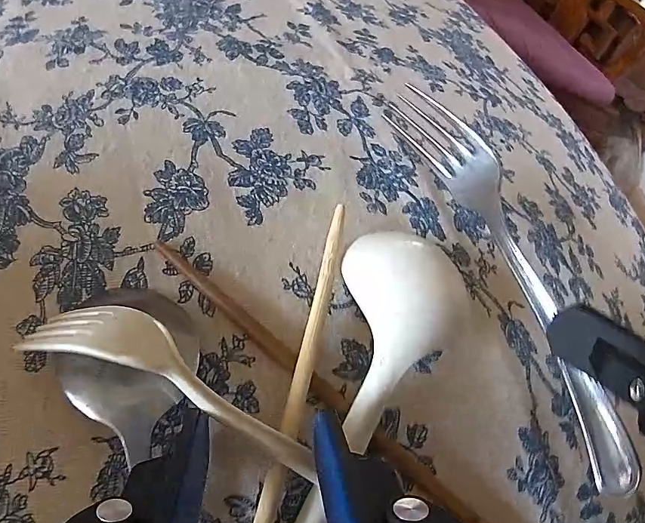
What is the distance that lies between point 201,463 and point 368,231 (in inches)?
4.80

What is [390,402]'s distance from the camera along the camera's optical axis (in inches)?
5.96

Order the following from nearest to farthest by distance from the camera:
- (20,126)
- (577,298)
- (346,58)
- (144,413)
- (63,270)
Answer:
(144,413) < (63,270) < (20,126) < (577,298) < (346,58)

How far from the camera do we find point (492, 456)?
6.01 inches

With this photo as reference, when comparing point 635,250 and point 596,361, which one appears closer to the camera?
point 596,361

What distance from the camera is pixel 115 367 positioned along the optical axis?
110 millimetres

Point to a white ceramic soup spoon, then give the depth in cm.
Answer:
(384, 313), 14.9 cm

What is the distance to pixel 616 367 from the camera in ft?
0.397

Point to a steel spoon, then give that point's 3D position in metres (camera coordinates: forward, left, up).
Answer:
(120, 397), at (0.108, 0.052, -0.035)

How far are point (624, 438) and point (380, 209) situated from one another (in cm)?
13.7

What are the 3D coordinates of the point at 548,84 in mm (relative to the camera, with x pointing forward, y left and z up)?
(815, -464, 364)

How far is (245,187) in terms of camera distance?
0.600 feet

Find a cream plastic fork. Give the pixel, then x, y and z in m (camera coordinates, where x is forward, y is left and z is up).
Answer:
[143, 348], at (0.110, 0.045, -0.022)

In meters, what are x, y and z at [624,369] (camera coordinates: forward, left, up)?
(0.118, -0.094, -0.030)

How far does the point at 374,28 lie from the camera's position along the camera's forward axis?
0.322 meters

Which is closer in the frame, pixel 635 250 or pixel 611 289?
pixel 611 289

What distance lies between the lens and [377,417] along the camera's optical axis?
0.134 m

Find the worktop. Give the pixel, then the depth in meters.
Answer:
[128, 43], 0.216 meters

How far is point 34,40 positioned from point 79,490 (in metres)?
0.230

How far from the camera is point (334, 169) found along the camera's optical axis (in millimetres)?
208

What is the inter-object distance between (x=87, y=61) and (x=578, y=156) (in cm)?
35.0
